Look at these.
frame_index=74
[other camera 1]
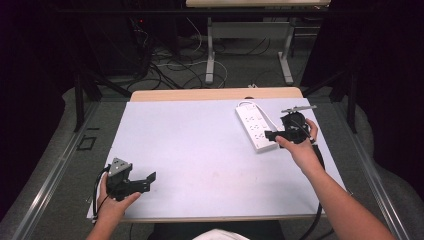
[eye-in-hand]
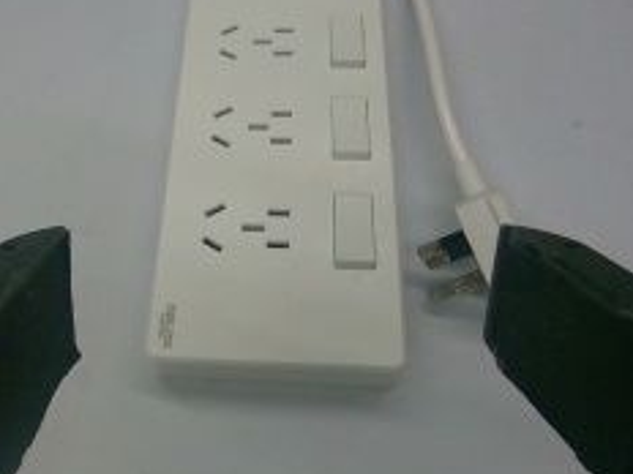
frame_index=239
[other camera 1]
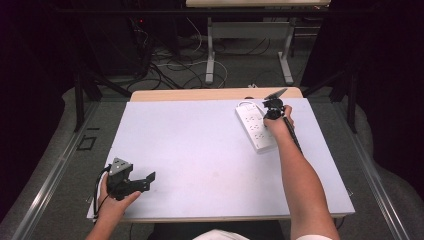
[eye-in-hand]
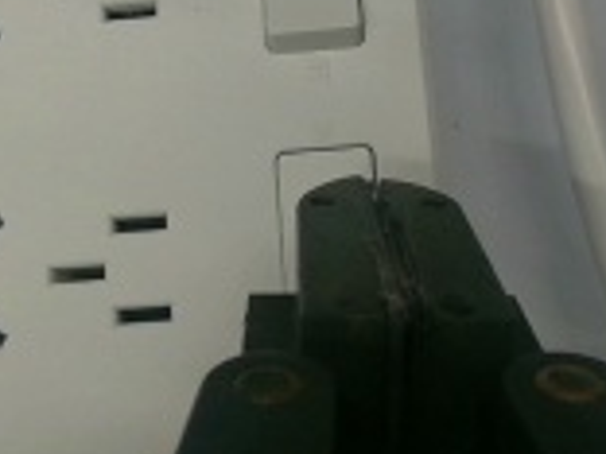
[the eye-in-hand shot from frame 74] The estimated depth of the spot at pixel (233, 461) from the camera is 7.9 inches.
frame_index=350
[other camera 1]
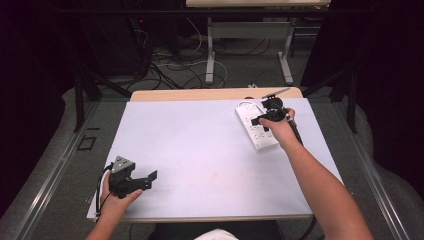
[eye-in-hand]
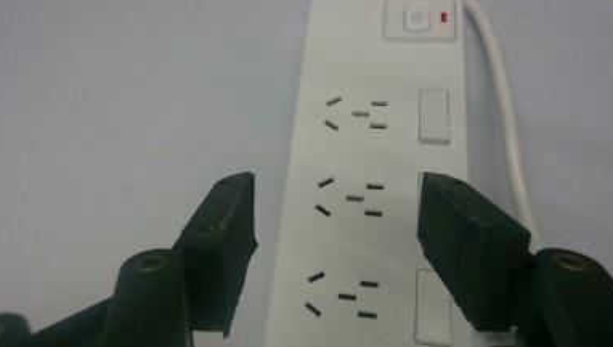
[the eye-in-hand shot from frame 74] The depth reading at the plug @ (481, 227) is 8.2 inches.
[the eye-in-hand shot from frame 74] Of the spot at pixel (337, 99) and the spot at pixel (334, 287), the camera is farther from the spot at pixel (337, 99).
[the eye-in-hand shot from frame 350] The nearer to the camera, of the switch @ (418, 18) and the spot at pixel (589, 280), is the spot at pixel (589, 280).
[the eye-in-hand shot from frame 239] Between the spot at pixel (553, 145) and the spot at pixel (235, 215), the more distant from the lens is the spot at pixel (553, 145).
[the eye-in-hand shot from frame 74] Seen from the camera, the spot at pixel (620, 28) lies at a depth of 11.5 inches.
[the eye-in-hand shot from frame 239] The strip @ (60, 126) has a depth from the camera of 4.7 inches.
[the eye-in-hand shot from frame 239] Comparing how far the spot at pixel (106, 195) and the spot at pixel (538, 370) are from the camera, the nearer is the spot at pixel (538, 370).
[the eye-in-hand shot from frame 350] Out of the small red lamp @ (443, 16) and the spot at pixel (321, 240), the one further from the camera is the small red lamp @ (443, 16).
